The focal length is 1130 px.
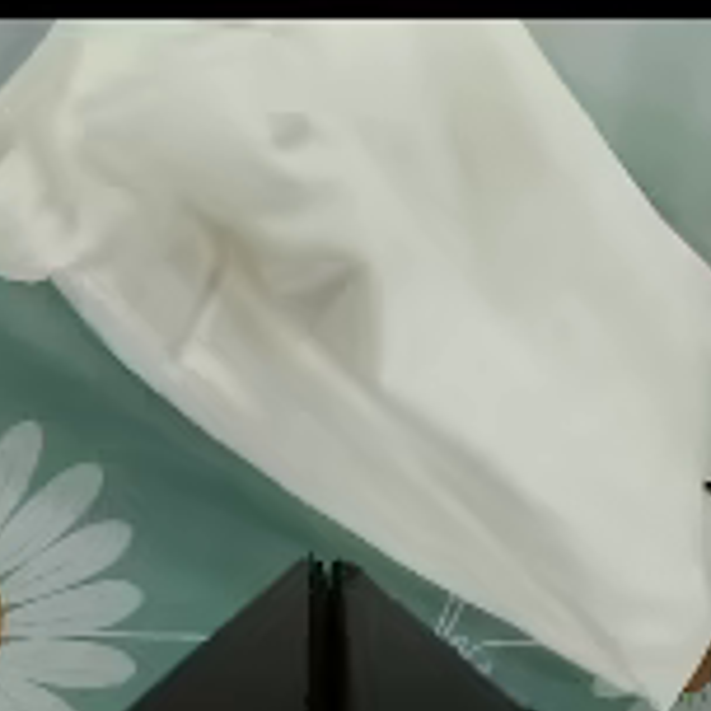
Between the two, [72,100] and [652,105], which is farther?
[652,105]

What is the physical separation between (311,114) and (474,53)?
72 mm

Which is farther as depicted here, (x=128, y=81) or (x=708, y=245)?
(x=708, y=245)

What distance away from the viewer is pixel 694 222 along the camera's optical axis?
0.47m

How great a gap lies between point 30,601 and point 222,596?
0.06 m

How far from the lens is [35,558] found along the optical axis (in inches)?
12.17

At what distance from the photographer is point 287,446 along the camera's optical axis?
354mm

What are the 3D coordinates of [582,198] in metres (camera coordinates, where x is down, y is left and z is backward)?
(-0.056, -0.082, -0.410)

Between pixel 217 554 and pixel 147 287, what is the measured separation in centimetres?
8.4

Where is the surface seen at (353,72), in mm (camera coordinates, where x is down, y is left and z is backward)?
(-89, 1, -362)

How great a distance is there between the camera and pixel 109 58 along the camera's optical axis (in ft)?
1.06

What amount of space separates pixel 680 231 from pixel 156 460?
0.25 m

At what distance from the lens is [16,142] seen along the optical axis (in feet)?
1.01

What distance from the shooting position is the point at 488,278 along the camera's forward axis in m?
0.39

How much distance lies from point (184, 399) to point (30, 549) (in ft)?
0.20

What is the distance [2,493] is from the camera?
1.000 feet

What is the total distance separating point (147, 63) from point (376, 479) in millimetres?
148

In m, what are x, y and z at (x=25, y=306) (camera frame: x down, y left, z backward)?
(-0.014, 0.091, -0.310)

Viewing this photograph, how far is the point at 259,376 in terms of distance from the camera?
0.35m

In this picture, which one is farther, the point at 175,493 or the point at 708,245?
the point at 708,245

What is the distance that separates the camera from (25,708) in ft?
1.00
